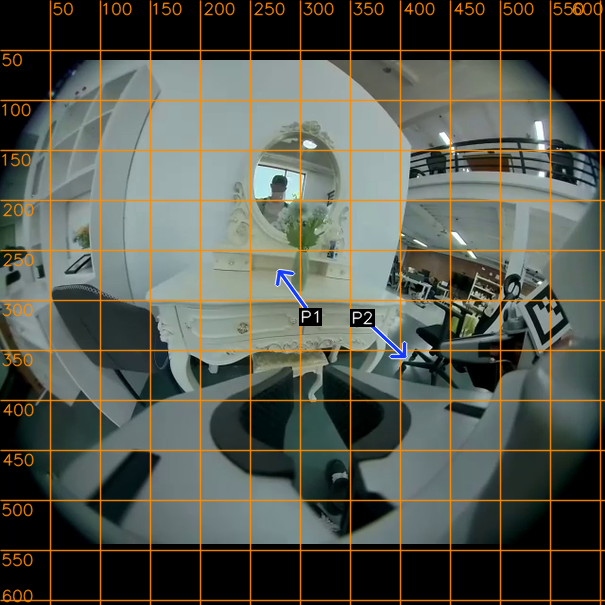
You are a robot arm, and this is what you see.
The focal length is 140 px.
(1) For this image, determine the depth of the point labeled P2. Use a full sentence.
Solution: From the viewpoint of this photo, the point labeled P2 is 52.8 inches away.
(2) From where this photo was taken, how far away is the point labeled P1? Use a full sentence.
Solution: Along the camera's viewing axis, the point labeled P1 is 26.5 inches out.
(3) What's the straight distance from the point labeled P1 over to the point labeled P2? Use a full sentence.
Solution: The straight-line distance between the point labeled P1 and the point labeled P2 is 63.1 inches.
